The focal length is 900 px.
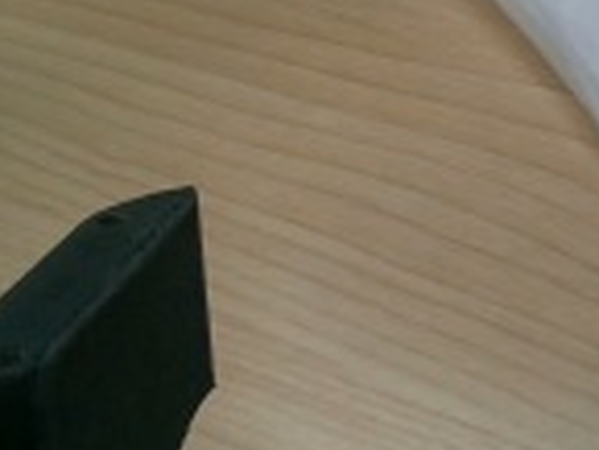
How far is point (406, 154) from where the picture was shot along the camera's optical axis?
0.199m

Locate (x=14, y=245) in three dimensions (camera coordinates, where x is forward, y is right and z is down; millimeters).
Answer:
(210, -61, 4)

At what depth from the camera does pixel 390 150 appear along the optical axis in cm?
20.1

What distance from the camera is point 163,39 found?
25.3 centimetres

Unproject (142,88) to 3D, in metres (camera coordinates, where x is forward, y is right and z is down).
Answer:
(0.239, -0.039, -0.035)

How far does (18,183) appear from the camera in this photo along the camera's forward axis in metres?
0.225

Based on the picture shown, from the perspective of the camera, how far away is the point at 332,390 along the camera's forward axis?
0.536 feet

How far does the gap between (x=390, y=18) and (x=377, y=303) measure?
0.093m

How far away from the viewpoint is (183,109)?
9.04 inches

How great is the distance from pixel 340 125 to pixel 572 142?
0.177 feet

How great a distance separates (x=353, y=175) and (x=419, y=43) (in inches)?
1.88

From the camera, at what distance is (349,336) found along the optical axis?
17.0cm

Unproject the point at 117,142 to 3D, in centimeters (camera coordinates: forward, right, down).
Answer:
(22.6, -4.2, -2.0)

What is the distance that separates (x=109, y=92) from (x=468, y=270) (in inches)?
4.50

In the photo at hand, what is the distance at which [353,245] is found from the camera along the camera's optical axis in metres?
0.185

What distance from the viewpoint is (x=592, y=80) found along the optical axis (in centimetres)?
20.0
